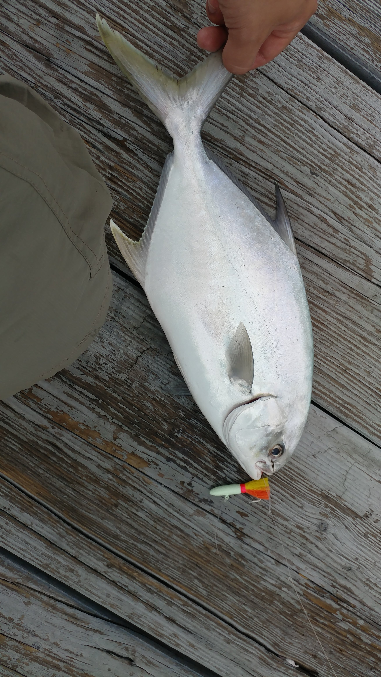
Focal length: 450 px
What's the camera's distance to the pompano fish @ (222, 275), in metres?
Somewhere near 0.389 metres.
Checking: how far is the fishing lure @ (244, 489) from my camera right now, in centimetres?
I'd estimate 42.7 centimetres.
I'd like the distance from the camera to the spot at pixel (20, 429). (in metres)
Roughly 0.431 metres from the viewpoint.
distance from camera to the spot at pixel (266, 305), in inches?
Its depth is about 15.4 inches.
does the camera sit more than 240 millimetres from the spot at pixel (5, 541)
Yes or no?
yes
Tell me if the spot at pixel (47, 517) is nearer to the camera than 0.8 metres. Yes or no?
yes
